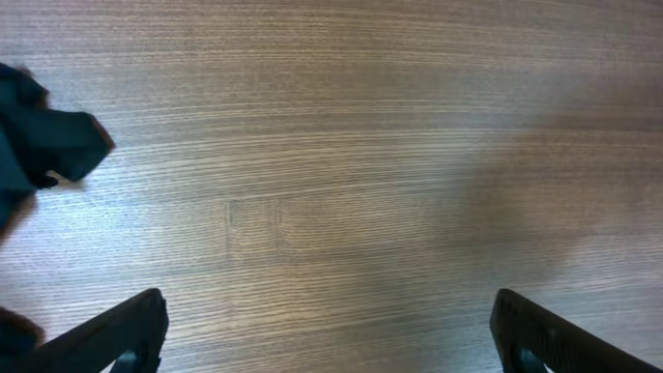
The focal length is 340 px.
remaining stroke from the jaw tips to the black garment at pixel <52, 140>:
130 mm
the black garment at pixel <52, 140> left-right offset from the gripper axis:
176 mm left
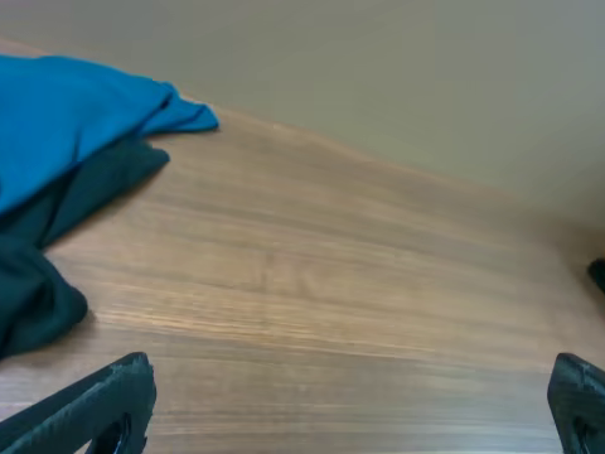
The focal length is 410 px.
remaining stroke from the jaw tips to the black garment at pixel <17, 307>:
113 mm
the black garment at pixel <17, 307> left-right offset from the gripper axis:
189 mm left
